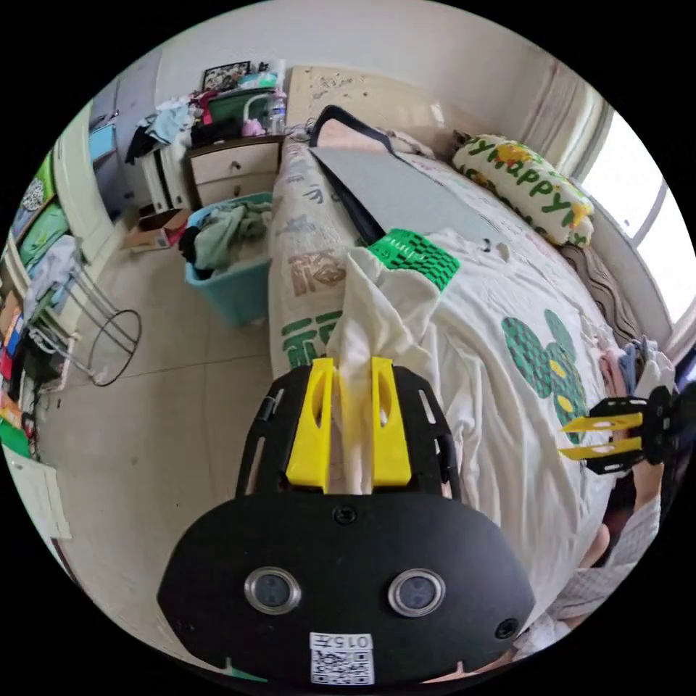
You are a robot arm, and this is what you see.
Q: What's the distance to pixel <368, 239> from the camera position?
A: 0.252 meters
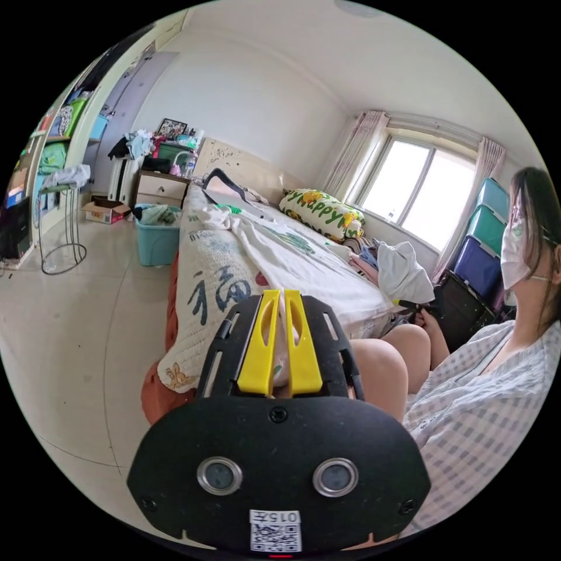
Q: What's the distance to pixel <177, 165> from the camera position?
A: 1.143 meters
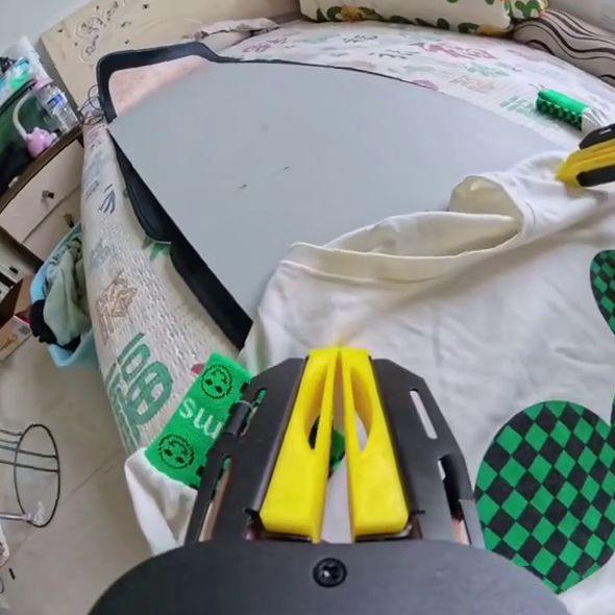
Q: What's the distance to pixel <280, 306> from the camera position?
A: 0.187 meters
